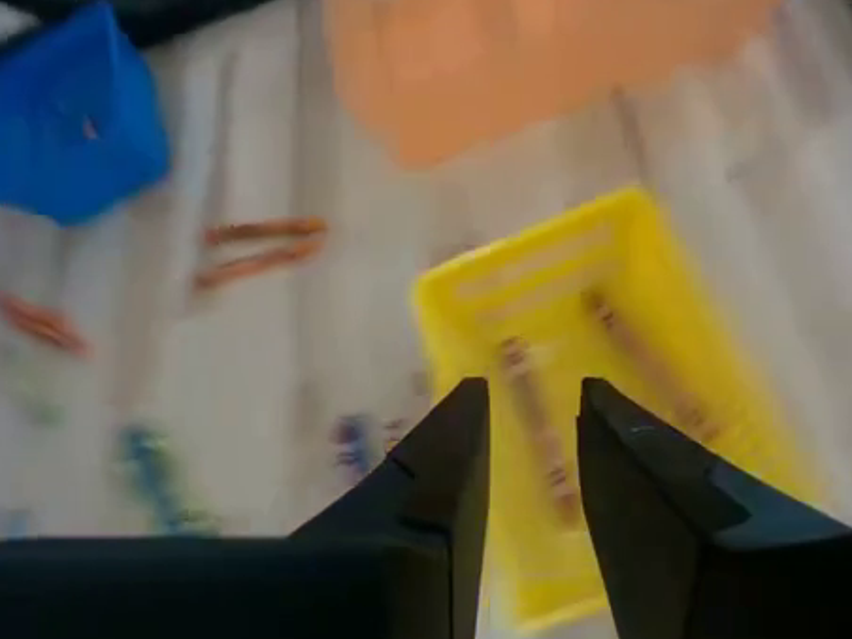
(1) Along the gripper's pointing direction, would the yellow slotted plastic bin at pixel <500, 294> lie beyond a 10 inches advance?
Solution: no
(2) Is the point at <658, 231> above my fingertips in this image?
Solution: yes
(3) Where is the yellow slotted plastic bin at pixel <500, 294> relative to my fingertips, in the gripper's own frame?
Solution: left: 0.1 inches, down: 1.6 inches, forward: 7.1 inches
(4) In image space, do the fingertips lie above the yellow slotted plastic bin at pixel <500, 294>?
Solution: no
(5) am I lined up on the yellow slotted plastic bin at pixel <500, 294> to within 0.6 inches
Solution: no
